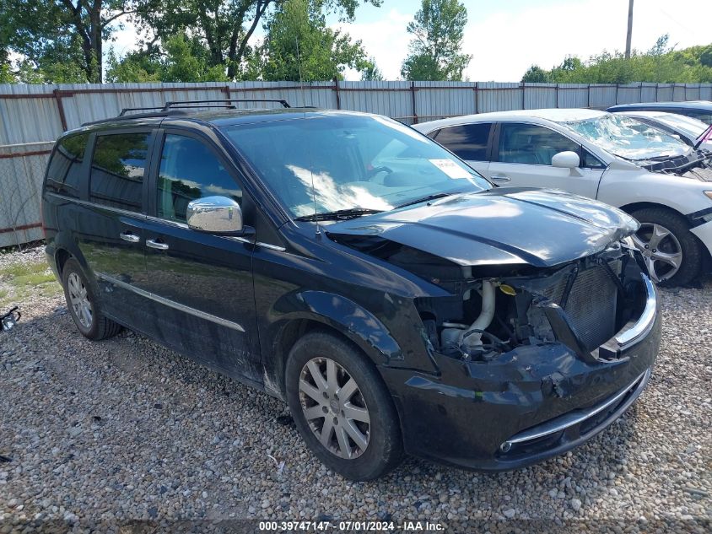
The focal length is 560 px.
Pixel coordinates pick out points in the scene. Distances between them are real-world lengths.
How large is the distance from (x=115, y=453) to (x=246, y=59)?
27436mm

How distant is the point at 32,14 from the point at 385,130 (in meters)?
25.1

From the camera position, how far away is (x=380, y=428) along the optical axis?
8.56 feet

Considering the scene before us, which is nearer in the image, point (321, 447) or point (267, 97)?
point (321, 447)

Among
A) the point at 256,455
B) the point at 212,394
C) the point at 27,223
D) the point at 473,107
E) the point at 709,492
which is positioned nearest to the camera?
the point at 709,492

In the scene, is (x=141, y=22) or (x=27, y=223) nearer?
(x=27, y=223)

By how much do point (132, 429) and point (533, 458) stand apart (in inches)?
98.6

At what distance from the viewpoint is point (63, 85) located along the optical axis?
9.58 m

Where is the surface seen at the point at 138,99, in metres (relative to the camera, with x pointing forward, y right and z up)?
(10.67, -4.18, 3.21)

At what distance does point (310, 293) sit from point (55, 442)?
2.05 m

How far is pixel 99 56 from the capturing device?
24991mm

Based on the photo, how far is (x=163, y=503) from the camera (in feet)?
9.42

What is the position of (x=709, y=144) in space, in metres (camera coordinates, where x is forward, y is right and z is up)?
(9.02, 5.73, 1.99)

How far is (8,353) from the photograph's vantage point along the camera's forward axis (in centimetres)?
494

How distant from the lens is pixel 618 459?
2937mm

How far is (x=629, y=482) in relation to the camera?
2759mm

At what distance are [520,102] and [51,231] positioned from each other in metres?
17.6

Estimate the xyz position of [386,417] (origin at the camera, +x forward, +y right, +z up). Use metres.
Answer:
(2.59, 0.14, -0.70)

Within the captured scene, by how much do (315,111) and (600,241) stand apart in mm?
2179

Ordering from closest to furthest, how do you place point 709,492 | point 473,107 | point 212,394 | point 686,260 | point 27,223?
point 709,492 → point 212,394 → point 686,260 → point 27,223 → point 473,107

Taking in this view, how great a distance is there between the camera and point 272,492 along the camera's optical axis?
9.50 feet

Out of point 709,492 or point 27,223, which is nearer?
point 709,492

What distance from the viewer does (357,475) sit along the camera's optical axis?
281 cm
